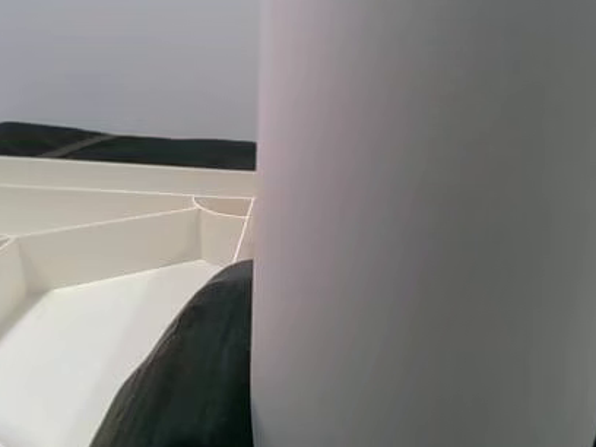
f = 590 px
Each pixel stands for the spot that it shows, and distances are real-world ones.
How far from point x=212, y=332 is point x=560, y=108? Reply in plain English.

Roughly 4.2 cm in a straight line.

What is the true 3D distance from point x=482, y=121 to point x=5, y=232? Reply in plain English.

approx 30.4 cm

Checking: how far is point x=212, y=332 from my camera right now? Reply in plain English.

Somewhere near 6.5 cm.

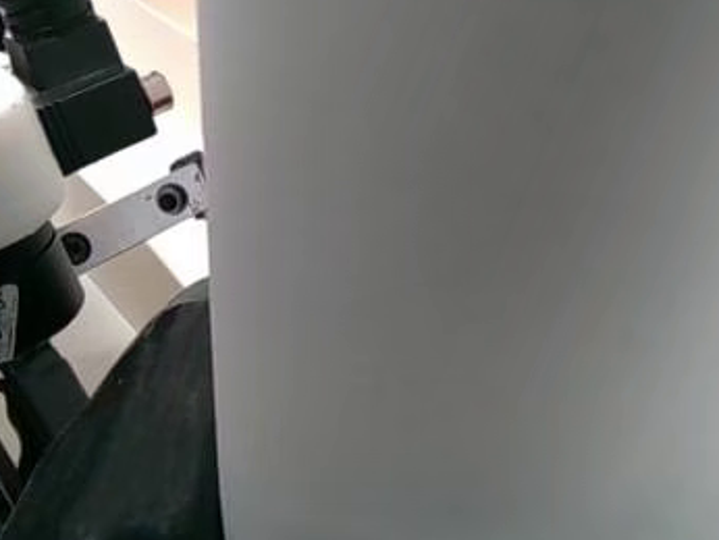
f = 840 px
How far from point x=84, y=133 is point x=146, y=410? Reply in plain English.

Roughly 5.8 cm in a straight line.

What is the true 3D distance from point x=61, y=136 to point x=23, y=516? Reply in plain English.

approx 6.1 cm

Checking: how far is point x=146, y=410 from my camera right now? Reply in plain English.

Somewhere near 6.4 cm.

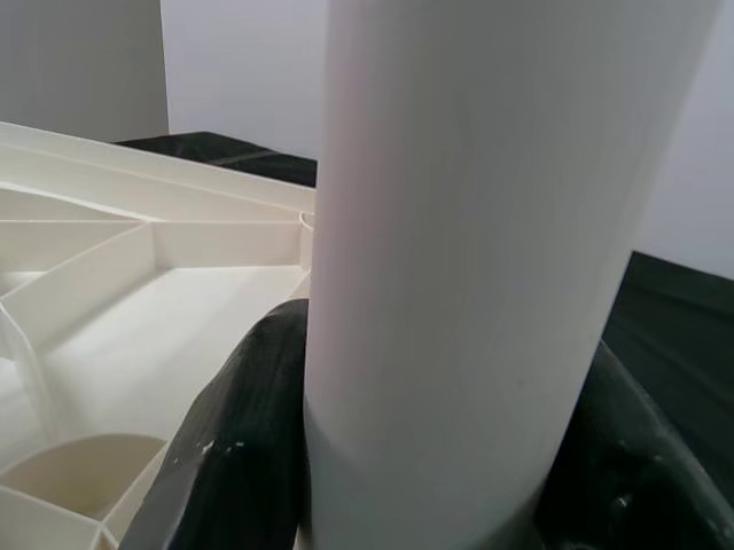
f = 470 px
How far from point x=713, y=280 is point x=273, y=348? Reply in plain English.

Roughly 48.6 cm in a straight line.

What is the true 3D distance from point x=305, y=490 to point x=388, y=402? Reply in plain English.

approx 1.9 cm

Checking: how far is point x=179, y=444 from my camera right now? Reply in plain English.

Somewhere near 5.8 cm.

